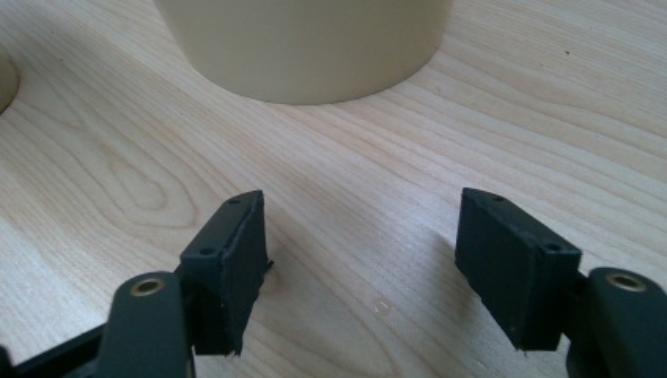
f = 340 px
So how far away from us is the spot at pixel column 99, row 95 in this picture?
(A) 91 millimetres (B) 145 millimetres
(B)

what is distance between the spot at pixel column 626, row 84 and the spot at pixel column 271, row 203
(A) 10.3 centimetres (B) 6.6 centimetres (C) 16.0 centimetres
(C)

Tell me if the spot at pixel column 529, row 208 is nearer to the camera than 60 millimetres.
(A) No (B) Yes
(A)

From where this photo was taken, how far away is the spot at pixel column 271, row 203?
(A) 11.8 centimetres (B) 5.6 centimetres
(A)

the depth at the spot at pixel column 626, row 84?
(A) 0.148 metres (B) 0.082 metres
(A)

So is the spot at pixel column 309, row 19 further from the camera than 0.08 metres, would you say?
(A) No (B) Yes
(B)

